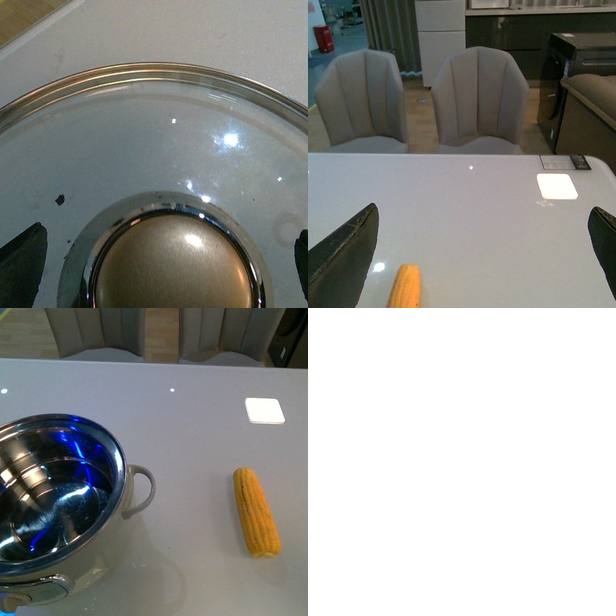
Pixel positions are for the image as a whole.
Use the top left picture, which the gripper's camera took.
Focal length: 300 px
Euclidean distance to the lid knob seen at (176, 286) from fingertips: 2.5 cm
